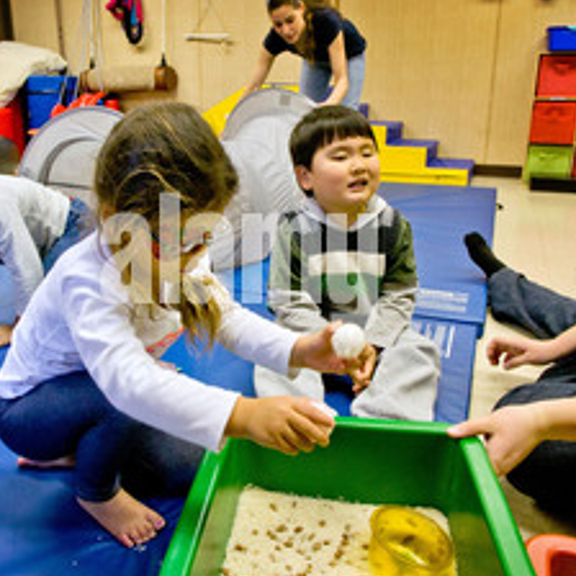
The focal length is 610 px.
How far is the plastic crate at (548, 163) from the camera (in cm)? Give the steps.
Endpoints: (524, 163), (572, 163)
Real size ≈ 30.0 cm
Apparent size = 572 - 524 = 48 px
Depth = focal length * real size / apparent size = 610 * 30.0 / 48 = 381.2 cm
